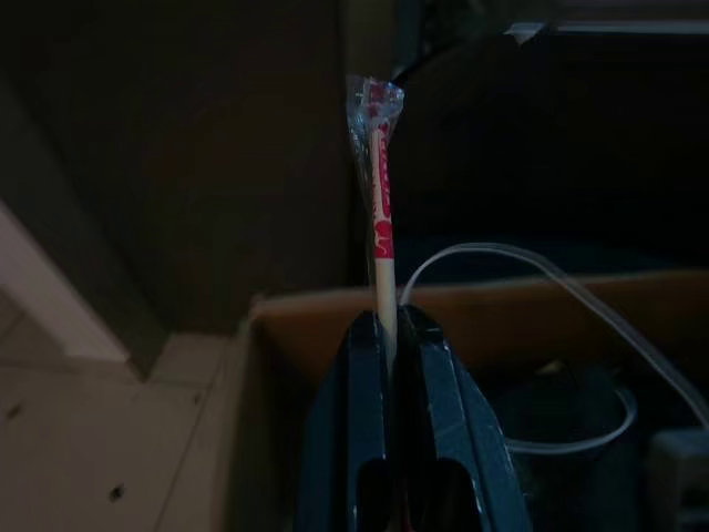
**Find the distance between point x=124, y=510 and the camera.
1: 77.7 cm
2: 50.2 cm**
1

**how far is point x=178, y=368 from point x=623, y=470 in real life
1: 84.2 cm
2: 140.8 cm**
1

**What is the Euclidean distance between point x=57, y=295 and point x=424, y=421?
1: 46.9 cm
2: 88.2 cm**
2

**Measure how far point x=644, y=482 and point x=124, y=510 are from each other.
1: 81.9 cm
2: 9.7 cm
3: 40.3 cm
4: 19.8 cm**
1

